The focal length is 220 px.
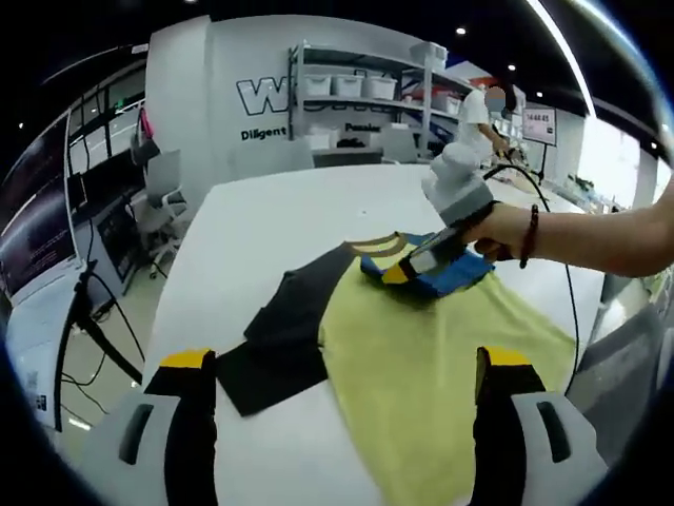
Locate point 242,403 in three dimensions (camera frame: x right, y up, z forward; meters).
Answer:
(-0.105, -0.158, 0.180)

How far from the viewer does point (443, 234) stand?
0.234 meters

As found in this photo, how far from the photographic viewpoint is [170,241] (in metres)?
1.625

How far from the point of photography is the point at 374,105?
2.548 m

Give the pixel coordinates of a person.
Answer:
(489, 108)

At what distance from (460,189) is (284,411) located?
289 millimetres

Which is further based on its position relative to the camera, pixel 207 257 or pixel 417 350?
pixel 207 257

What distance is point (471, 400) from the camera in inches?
6.95

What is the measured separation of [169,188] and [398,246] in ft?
6.604

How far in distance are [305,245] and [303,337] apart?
22.5cm

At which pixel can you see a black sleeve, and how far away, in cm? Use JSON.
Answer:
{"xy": [279, 327], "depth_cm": 26.6}

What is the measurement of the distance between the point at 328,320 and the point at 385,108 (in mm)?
3233

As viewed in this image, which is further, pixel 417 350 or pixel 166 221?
pixel 166 221

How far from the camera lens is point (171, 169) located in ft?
4.719

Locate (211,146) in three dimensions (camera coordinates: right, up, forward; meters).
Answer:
(-1.444, 1.180, 1.954)

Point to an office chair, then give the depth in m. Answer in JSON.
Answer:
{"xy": [158, 195], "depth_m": 1.462}

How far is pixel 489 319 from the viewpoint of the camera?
0.270 meters

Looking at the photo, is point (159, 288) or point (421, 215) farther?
point (159, 288)

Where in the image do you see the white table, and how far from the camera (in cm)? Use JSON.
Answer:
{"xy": [242, 221], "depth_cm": 54.4}

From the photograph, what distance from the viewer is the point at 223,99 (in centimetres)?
179.2

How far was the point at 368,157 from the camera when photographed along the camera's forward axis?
254.6 centimetres
